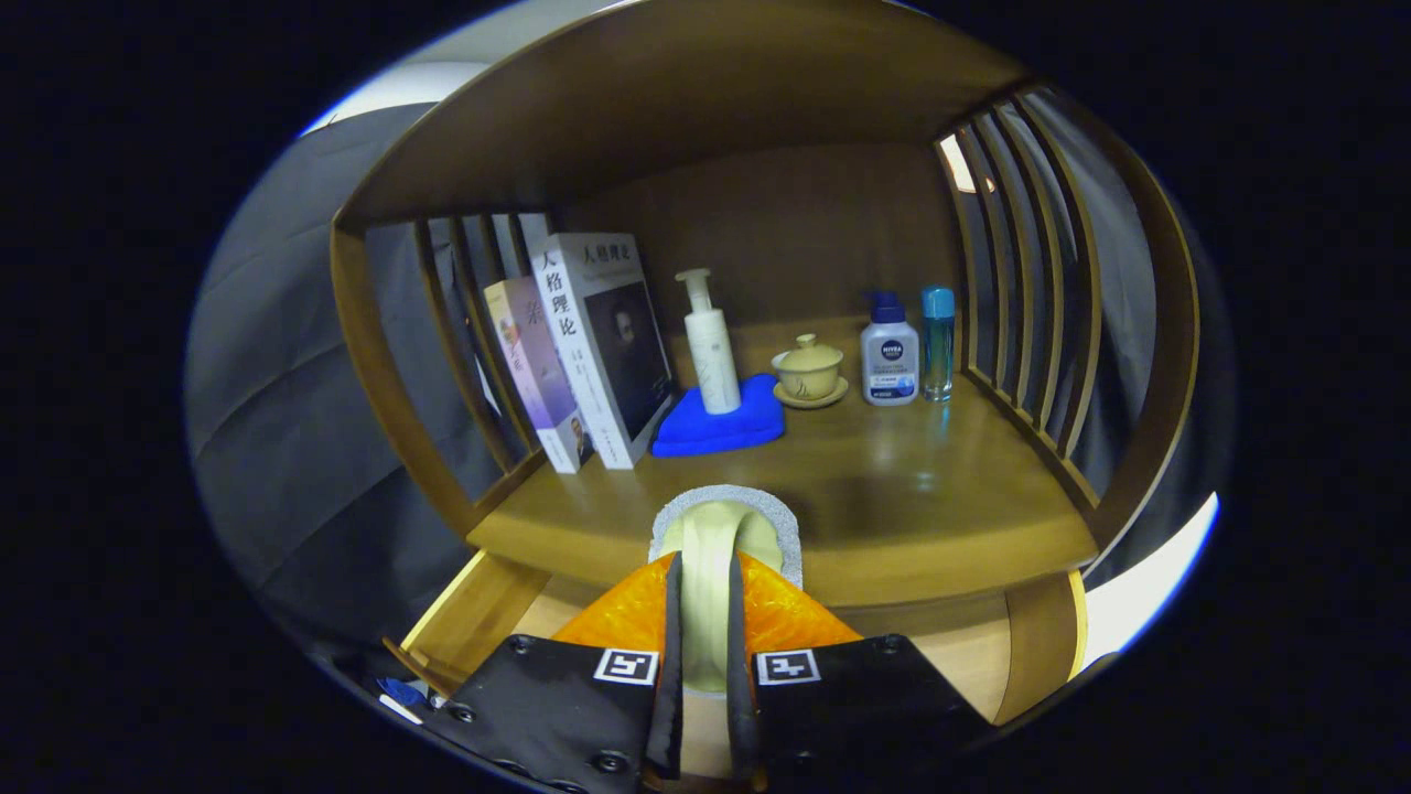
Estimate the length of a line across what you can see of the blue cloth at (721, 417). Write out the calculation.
True span ≈ 13.1 cm
Edges: (658, 431), (780, 405)
Apparent span = sqrt((780 - 658)^2 + (431 - 405)^2) = 125 px
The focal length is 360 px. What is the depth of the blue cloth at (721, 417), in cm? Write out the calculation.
Distance from the camera = focal length * true span / apparent span = 360 * 13.1 / 125 = 37.7 cm
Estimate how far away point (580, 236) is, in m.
0.294
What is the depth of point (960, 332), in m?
0.381
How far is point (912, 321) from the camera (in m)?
0.394
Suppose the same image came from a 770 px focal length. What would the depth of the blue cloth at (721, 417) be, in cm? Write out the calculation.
Distance from the camera = focal length * true span / apparent span = 770 * 13.1 / 125 = 80.7 cm
